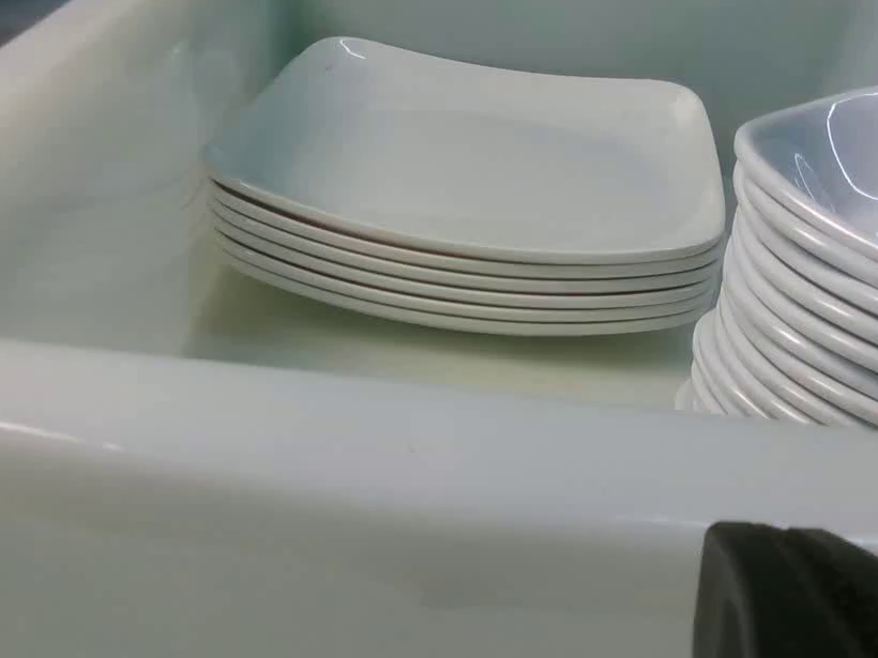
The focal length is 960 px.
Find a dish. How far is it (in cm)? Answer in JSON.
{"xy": [433, 154], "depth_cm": 51.4}
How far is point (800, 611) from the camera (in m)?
0.095
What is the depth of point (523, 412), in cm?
14.9
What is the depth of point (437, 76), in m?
0.568
